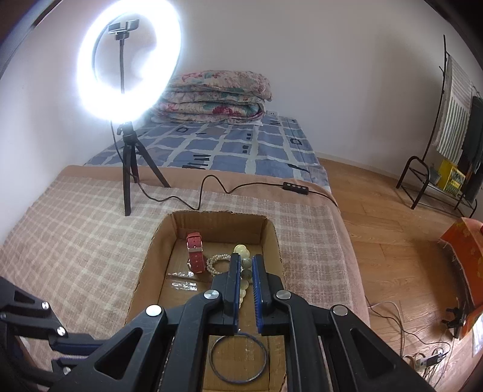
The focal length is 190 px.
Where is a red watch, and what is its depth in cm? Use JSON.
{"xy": [196, 263], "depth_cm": 23.6}
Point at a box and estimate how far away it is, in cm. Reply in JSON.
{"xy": [166, 282], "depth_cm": 25.3}
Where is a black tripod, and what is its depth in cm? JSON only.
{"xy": [129, 138], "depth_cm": 32.4}
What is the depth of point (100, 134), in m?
0.667
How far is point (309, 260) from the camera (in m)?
0.303
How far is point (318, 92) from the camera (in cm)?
117.4
